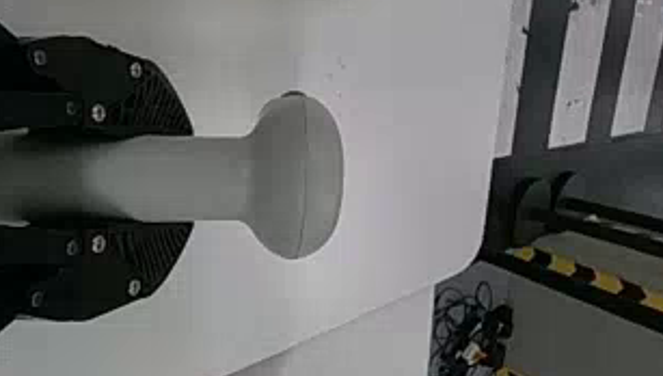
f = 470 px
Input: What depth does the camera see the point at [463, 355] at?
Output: 2.01 m
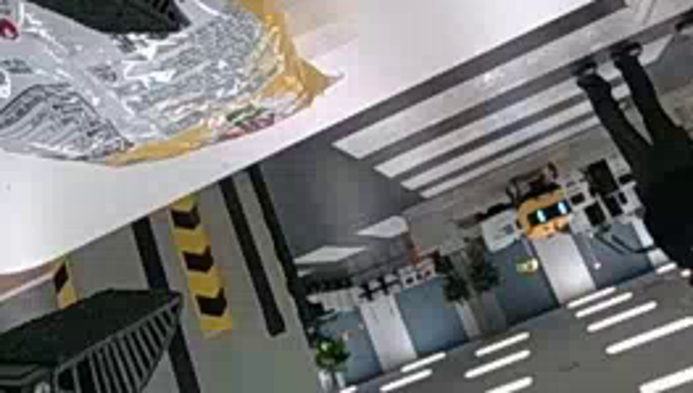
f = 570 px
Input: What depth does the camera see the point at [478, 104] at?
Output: 3.54 m
